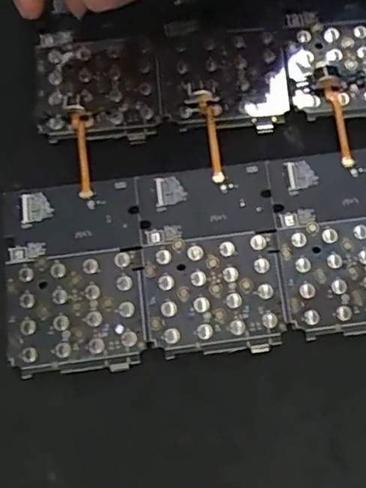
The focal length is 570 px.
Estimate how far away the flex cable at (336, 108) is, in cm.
24.7
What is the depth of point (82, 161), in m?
0.24
